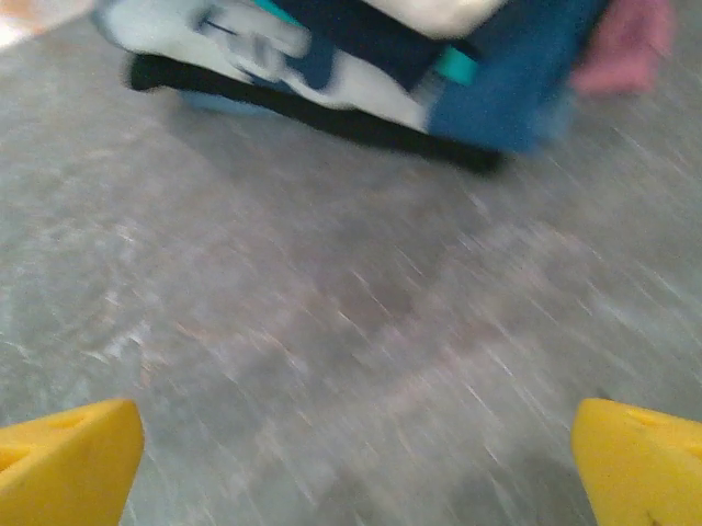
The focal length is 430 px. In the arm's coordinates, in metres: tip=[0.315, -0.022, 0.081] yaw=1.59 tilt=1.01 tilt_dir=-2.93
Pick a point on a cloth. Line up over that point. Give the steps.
Cloth: at (151, 71)
Where the gripper would land: (412, 453)
Gap right in the picture ≈ -0.126 m
Gap up in the picture ≈ 0.194 m
Picture right, in the arm's axes = (cos(yaw), sin(yaw)) = (cos(1.59), sin(1.59)) = (-0.019, 1.000)
Picture up, in the arm's axes = (-sin(yaw), cos(yaw)) = (-1.000, -0.019)
Move = gap right × picture right + gap up × picture up = -0.126 × (-0.019, 1.000) + 0.194 × (-1.000, -0.019) = (-0.192, -0.130) m
Goal = tip + move = (0.315, -0.022) + (-0.192, -0.130) = (0.123, -0.152) m
Distance to move = √((-0.192)² + (-0.130)²) = 0.232 m
Lined up before moving (within 0.02 m)? 0.232 ≥ 0.02, so no
